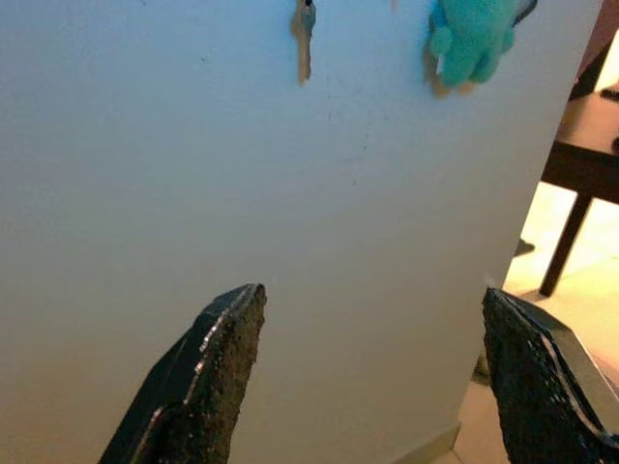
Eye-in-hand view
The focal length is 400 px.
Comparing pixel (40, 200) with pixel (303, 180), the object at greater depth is pixel (303, 180).
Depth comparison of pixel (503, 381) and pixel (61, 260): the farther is pixel (61, 260).
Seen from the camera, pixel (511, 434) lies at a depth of 8.7 cm.
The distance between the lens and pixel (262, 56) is 29.5 cm.
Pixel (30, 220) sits 27.3 cm from the camera.
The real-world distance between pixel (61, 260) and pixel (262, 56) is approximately 21.5 cm.
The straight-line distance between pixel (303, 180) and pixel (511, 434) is 29.8 cm.
